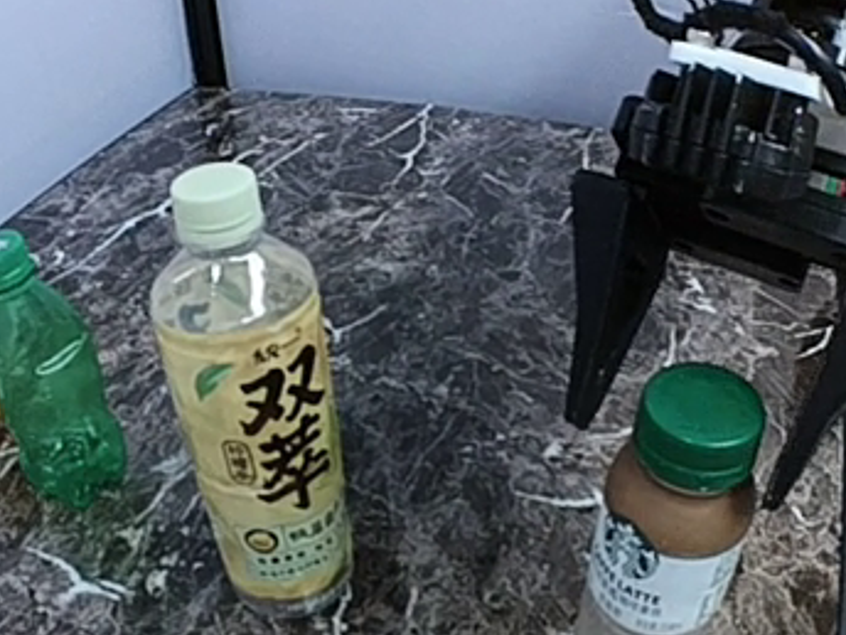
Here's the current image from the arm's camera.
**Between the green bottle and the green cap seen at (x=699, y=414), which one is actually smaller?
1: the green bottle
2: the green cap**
2

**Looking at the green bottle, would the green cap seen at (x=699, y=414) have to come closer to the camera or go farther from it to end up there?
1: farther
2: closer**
1

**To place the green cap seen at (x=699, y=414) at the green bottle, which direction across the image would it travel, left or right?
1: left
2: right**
1

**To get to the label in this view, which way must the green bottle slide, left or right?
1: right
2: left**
1

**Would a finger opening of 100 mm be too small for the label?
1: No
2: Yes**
1

